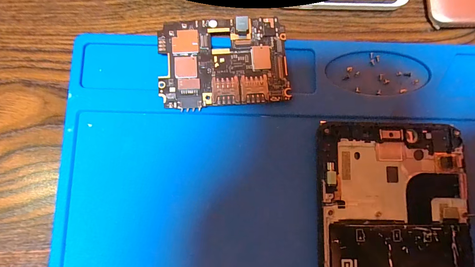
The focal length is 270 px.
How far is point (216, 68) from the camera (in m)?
0.14
